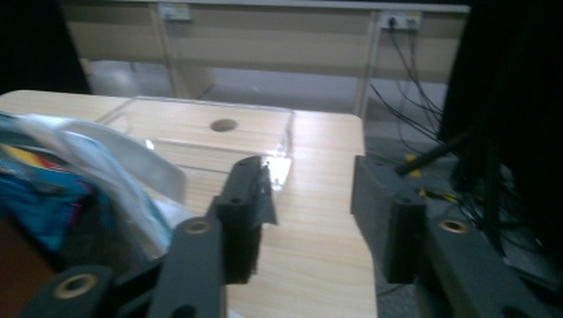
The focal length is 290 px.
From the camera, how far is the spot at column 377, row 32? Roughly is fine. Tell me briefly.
1443 millimeters, roughly.
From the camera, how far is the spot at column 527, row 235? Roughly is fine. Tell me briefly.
1100 millimeters, roughly.
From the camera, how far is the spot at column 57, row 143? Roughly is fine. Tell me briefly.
137 millimeters, roughly.
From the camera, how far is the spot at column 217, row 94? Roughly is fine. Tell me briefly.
2184 millimeters, roughly.
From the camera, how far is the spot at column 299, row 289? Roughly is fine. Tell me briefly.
277 millimeters, roughly.
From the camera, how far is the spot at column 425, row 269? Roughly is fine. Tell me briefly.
70 millimeters, roughly.
